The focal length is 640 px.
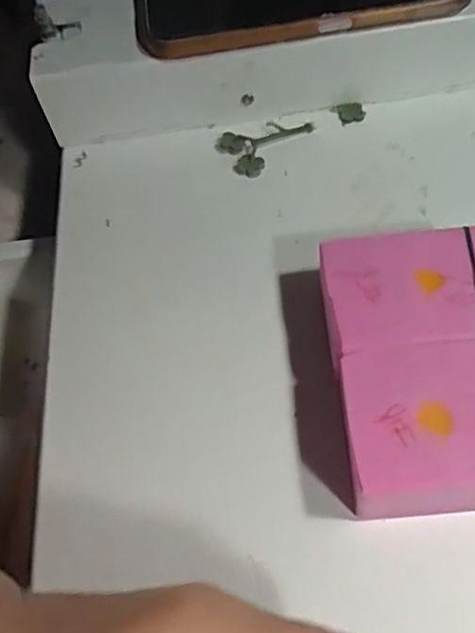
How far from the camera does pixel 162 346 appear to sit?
289 mm

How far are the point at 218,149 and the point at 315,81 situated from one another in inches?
2.40

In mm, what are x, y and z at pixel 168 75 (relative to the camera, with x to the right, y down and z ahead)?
(-33, -119, 319)

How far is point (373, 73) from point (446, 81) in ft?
0.147

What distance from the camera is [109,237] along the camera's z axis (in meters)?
0.315

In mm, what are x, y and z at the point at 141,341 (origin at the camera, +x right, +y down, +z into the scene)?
(-42, 11, 291)

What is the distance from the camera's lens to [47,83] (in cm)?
31.8

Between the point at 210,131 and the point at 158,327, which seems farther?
the point at 210,131

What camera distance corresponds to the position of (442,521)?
8.90 inches

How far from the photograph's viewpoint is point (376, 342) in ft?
0.754

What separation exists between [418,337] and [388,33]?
0.554ft

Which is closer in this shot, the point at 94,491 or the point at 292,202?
the point at 94,491

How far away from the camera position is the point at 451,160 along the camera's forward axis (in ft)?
1.039

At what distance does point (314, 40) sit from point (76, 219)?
0.479 ft

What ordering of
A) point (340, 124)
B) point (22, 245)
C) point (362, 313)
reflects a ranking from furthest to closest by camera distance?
point (22, 245) → point (340, 124) → point (362, 313)

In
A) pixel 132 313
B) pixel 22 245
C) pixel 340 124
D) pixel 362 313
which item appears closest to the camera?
pixel 362 313

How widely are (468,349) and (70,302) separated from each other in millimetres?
177

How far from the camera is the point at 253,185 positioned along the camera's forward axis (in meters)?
0.322

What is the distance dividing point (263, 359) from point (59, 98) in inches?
6.68

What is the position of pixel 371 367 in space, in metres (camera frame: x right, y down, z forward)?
(0.048, 0.018, 0.225)

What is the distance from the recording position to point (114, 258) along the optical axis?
311mm

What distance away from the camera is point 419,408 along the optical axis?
0.213m

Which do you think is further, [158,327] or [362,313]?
[158,327]
